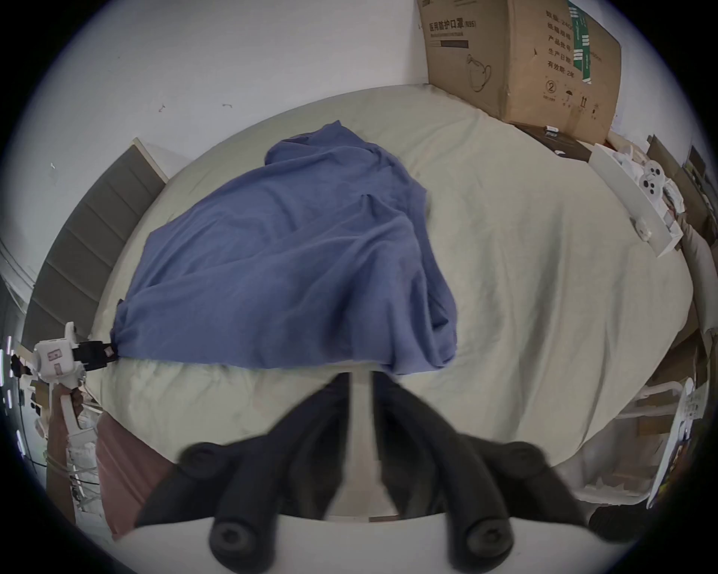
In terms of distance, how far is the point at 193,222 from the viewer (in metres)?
0.348

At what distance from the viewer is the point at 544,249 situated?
0.568 feet

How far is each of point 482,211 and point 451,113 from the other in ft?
1.268

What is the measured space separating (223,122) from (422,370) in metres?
1.233

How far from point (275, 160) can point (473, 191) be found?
12.92 inches

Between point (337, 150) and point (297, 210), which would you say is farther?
point (337, 150)

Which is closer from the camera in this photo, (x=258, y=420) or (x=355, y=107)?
(x=258, y=420)

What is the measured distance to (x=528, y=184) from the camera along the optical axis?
222 mm

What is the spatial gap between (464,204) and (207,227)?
412 millimetres

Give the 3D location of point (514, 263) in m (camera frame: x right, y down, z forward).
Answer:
(0.155, -0.024, 0.174)

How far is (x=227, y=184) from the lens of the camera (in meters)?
0.343

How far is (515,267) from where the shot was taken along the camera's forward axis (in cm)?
17.2

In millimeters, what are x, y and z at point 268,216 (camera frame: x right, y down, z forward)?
(-125, -99, 267)

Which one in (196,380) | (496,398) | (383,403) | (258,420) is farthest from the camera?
(196,380)

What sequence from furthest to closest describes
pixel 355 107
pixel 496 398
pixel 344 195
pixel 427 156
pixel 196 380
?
pixel 355 107 > pixel 427 156 > pixel 344 195 > pixel 196 380 > pixel 496 398

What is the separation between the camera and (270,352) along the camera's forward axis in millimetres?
168

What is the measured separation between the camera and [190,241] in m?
0.311

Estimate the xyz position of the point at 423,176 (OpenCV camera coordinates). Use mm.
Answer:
(89, -151, 258)

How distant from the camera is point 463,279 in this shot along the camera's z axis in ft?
0.588

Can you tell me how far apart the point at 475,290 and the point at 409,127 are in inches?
14.68

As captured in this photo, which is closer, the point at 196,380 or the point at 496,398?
the point at 496,398

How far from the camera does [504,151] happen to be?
0.877 feet

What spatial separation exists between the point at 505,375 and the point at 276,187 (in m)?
0.373
